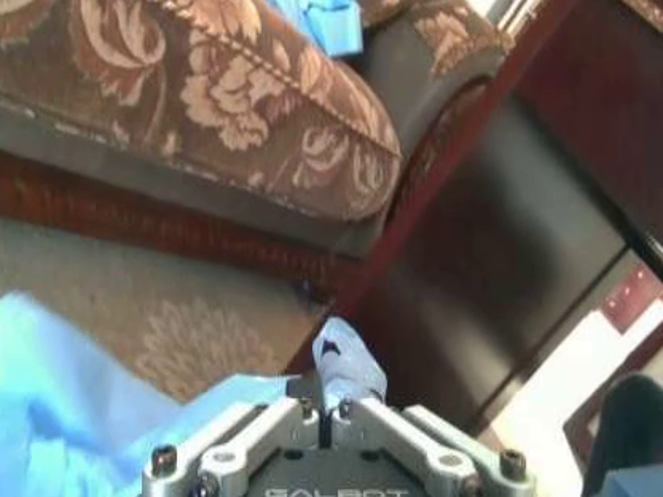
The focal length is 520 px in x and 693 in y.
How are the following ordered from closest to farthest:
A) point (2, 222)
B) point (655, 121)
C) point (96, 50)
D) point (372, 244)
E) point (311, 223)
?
point (655, 121) → point (96, 50) → point (2, 222) → point (311, 223) → point (372, 244)

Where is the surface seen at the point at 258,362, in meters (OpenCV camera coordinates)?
(-0.161, 0.186, 1.137)

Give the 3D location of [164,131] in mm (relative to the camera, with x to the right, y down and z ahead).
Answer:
(-244, -129, 737)

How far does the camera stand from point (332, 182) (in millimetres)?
1057

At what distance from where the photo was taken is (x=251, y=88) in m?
0.814

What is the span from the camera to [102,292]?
0.933 metres

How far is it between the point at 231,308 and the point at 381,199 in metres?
0.395

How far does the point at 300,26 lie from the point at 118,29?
49.7 cm

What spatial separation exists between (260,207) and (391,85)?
433mm

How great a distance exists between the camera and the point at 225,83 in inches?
30.52

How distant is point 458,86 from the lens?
50.62 inches

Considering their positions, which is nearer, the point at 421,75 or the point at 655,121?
the point at 655,121

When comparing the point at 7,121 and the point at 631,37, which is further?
the point at 7,121

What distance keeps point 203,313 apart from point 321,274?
369mm

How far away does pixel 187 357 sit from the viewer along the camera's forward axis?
0.996 metres

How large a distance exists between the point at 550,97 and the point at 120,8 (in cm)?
53.0

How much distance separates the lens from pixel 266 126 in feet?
2.850

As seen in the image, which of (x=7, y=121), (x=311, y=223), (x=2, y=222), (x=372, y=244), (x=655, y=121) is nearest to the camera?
(x=655, y=121)

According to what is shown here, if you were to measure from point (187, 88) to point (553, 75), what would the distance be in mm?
484

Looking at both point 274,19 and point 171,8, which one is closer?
point 171,8

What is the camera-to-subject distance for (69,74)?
614 mm

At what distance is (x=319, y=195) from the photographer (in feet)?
3.432

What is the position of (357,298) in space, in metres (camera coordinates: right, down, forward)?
(0.035, 0.051, 0.731)
